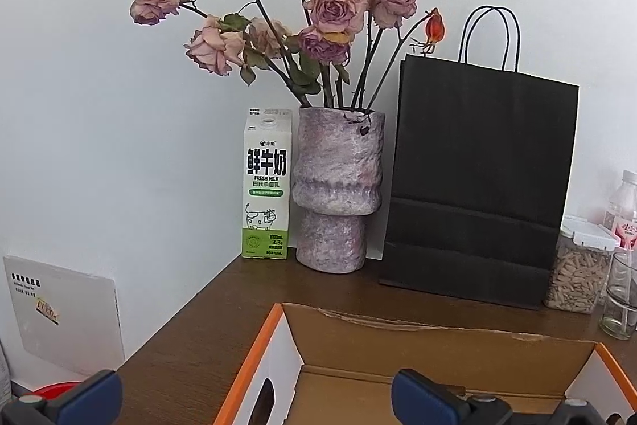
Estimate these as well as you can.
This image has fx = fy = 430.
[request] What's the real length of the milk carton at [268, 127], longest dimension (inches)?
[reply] 9.4in
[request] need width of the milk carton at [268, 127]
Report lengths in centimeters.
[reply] 7.0cm
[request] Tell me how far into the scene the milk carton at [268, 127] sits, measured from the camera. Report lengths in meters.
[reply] 0.623m
